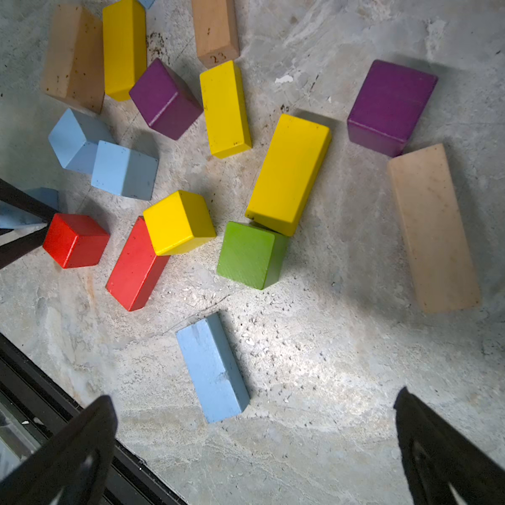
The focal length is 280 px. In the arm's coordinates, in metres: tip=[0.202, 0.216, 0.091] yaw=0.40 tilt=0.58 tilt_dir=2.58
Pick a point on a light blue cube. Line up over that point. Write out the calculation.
Light blue cube: at (223, 397)
Spot straight below the gripper: (300, 336)
Offset right in the picture ~ -0.046 m
Offset up in the picture ~ -0.038 m
Picture right, in the arm's axes = (cos(yaw), sin(yaw)) = (cos(0.40), sin(0.40)) = (0.921, 0.389)
Picture up, in the arm's axes = (-sin(yaw), cos(yaw)) = (-0.389, 0.921)
Move = offset right * picture right + offset up * picture up = -0.046 * (0.921, 0.389) + (-0.038) * (-0.389, 0.921) = (-0.028, -0.053) m
Target = tip + move = (0.202, 0.216) + (-0.028, -0.053) = (0.174, 0.163) m
Length of the move = sqrt((-0.028)**2 + (-0.053)**2) = 0.060 m
Already lined up (within 0.02 m)? 0.060 >= 0.02, so no
